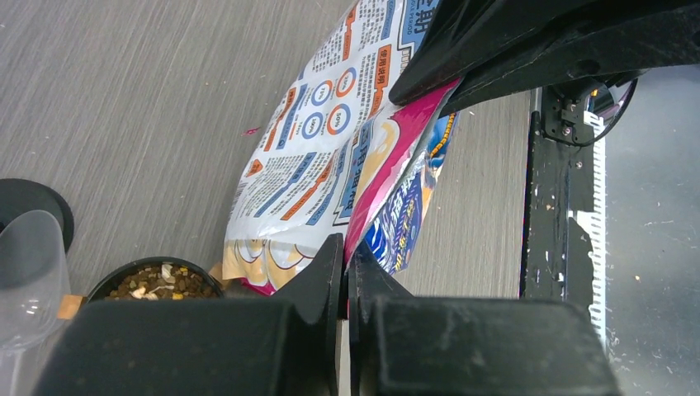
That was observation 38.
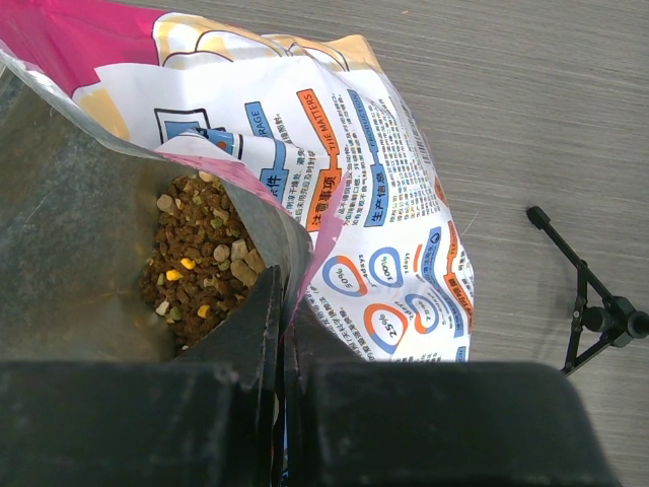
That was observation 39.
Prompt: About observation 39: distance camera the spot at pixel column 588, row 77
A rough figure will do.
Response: Roughly 466 mm.

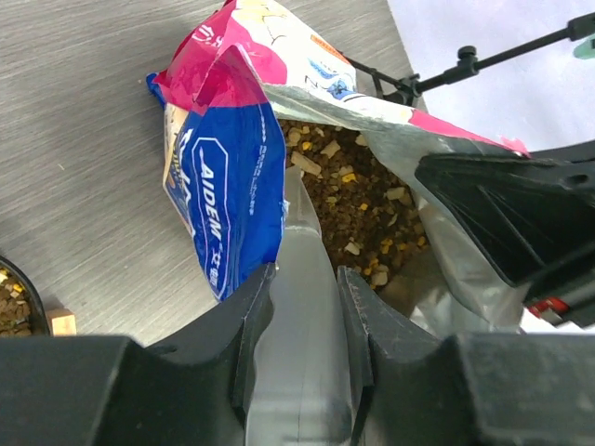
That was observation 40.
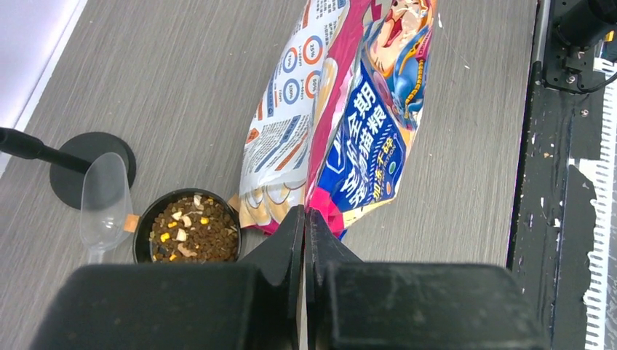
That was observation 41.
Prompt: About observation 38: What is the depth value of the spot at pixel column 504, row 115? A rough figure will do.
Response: Roughly 539 mm.

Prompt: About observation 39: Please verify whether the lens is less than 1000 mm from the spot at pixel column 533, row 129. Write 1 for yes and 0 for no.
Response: 1

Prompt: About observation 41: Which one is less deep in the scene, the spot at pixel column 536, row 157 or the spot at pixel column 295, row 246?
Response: The spot at pixel column 295, row 246.

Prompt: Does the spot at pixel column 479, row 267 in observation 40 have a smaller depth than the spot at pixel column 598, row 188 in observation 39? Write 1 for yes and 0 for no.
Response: 1

